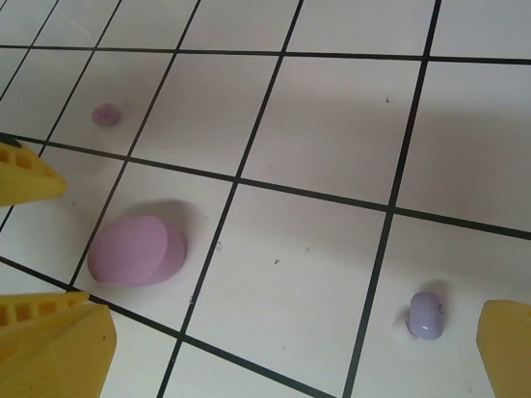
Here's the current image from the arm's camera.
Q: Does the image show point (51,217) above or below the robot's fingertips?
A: above
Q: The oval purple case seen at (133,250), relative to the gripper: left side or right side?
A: left
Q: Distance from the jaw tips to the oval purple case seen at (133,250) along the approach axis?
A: approx. 4.8 in
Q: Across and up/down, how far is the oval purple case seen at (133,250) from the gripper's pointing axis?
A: left 3.8 in / down 2.7 in
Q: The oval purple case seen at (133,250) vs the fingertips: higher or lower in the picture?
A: higher
